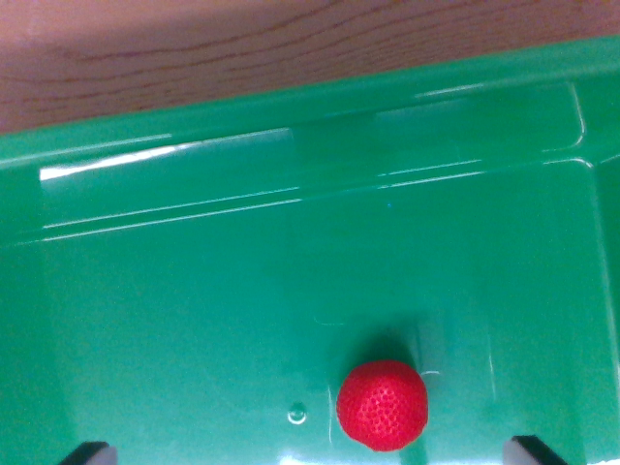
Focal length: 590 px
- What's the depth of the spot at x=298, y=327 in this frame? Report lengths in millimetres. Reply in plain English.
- Depth: 359 mm.
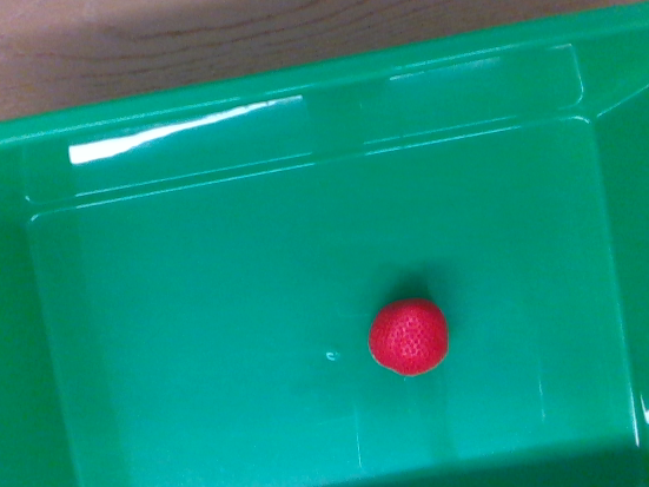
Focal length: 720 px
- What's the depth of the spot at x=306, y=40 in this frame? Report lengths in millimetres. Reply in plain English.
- Depth: 480 mm.
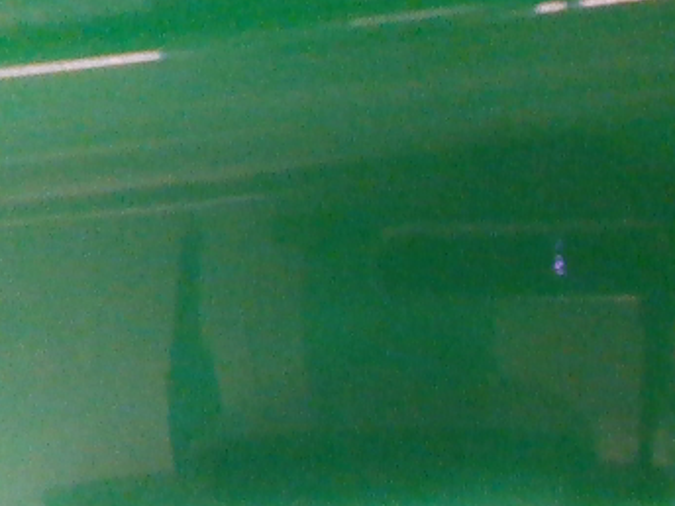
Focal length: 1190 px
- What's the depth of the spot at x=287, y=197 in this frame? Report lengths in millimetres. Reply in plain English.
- Depth: 196 mm.
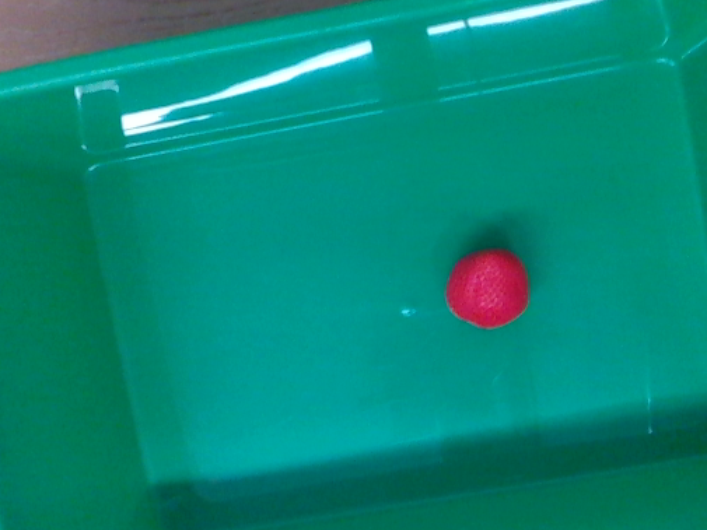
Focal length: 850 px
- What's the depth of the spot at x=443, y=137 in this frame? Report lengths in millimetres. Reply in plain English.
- Depth: 544 mm.
